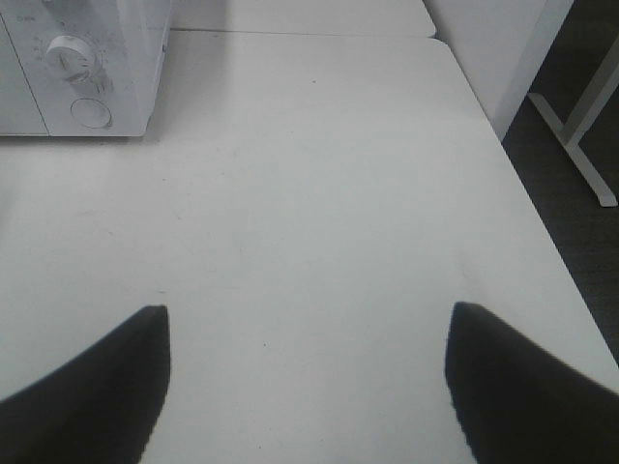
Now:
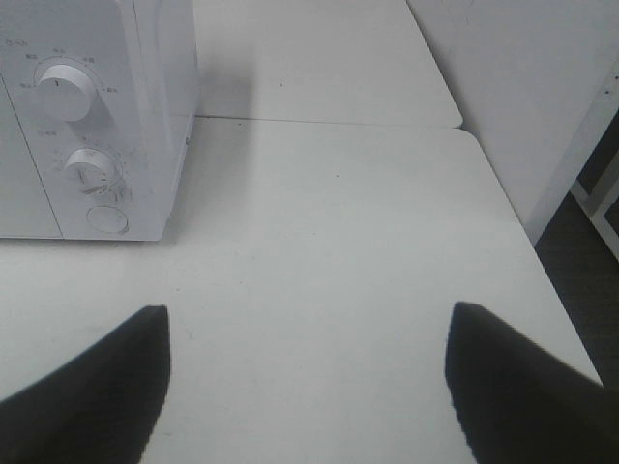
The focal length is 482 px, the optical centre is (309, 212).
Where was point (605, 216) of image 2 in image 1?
[579, 143]
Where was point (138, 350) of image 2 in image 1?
on the gripper
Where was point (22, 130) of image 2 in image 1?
[3, 15]
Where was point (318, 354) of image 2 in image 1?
[298, 230]
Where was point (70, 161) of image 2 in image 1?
[50, 47]
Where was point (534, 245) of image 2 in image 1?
[501, 141]
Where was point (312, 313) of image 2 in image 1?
[292, 198]
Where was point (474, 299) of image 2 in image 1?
[442, 183]
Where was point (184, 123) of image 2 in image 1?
[160, 28]
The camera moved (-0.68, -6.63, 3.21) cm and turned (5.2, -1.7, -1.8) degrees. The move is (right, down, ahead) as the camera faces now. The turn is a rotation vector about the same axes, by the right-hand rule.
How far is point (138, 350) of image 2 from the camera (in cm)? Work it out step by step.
In image 1: it moves with the camera, so can't triangulate
Depth by eye: about 9.7 cm
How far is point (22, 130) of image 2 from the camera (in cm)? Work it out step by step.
In image 1: (3, 15)
Lens distortion: small
Without the rotation = (3, 15) rotated by (-5.2, 1.7, 1.8) degrees = (37, 59)
Shift in y = 59 - 130 = -71 px
Pixels from centre = 59 - 212 = -153 px
Depth = (focal length * move down - pixels from centre * move ahead) / shift = (482 * (-6.63) - (-153) * 3.21) / (-71) = (-3195.66 - (-491.13)) / (-71) = -2704.53 / (-71) = 38.1 cm
